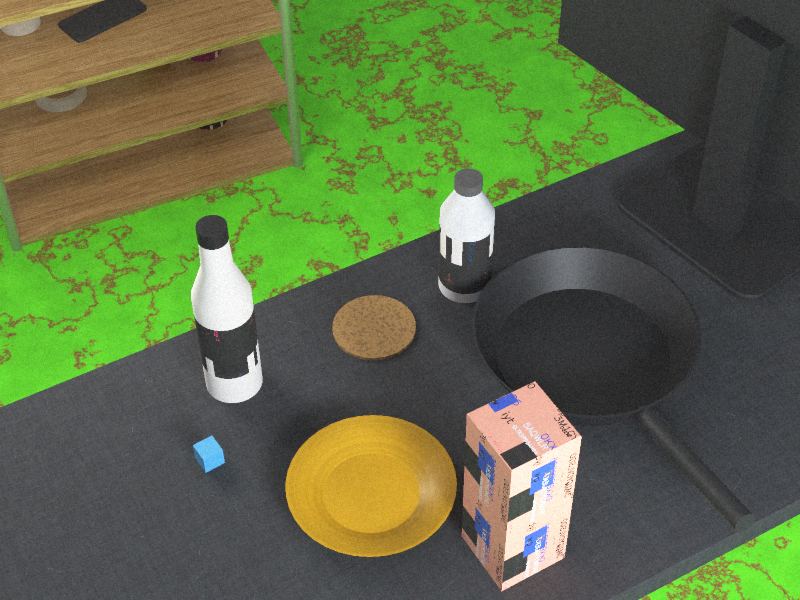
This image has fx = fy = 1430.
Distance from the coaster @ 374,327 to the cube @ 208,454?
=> Best guess: 0.8 feet.
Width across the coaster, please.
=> Around 0.3 feet, I'd say.
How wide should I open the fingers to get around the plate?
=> Somewhere near 0.5 feet.
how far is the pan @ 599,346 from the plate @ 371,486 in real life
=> Around 1.0 feet, point to point.
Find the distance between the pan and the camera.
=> About 5.1 feet from the camera.
